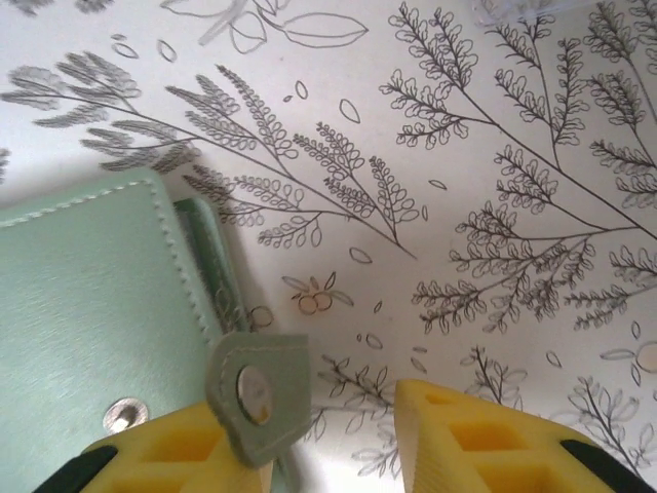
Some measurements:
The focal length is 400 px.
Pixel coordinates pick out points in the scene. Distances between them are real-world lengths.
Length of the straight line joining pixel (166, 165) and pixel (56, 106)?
Approximately 31 mm
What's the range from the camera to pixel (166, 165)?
Approximately 102 mm
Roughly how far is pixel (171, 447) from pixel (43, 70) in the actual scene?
Approximately 95 mm
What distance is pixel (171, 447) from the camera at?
Approximately 70 mm
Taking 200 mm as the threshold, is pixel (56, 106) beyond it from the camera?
No
